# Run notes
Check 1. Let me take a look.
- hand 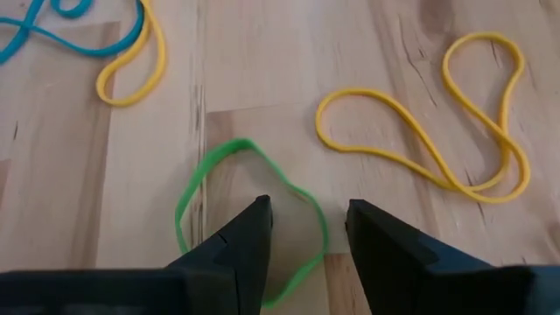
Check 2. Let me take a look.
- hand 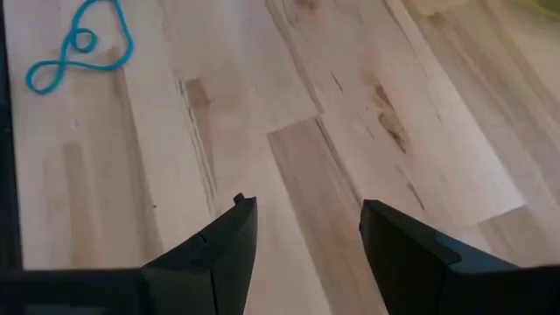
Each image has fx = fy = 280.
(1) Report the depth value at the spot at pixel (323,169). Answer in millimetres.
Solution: About 188 mm
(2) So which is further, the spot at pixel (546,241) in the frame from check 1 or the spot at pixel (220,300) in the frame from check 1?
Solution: The spot at pixel (546,241) in the frame from check 1
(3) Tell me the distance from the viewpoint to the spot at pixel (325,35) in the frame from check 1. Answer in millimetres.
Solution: About 125 mm
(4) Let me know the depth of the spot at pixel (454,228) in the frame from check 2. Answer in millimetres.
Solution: About 170 mm
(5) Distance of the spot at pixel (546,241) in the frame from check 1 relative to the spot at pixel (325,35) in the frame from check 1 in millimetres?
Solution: About 114 mm
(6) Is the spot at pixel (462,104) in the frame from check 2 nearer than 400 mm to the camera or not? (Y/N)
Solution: Y
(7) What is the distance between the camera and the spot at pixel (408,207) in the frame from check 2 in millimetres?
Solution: About 176 mm
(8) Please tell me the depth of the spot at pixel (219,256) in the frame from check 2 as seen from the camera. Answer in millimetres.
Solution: About 63 mm
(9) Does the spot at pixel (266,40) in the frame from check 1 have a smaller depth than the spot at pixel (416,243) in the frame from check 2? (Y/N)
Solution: N
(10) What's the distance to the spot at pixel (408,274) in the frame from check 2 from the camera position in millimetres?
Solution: About 72 mm
